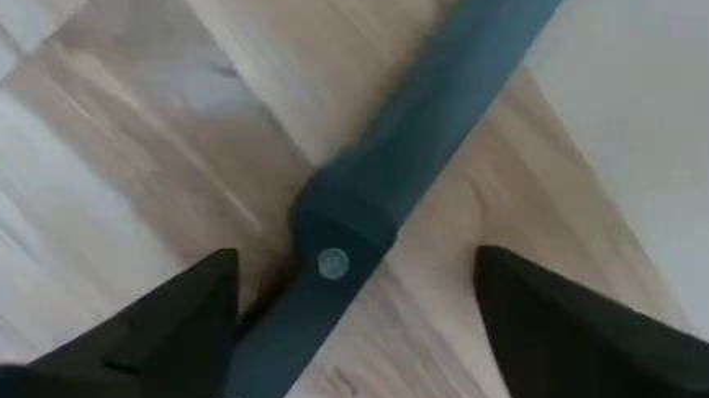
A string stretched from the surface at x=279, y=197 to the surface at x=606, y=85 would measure 6.5 cm.
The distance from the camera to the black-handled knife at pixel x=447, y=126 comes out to 9.5 cm.
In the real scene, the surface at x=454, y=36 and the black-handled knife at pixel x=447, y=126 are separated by 1.6 cm, point to point.
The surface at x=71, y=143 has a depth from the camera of 10.2 cm.
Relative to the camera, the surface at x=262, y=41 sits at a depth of 9.7 cm.
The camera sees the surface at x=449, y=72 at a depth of 9.3 cm.
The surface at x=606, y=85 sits 9.9 cm from the camera.
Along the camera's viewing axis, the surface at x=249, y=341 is 9.9 cm out.
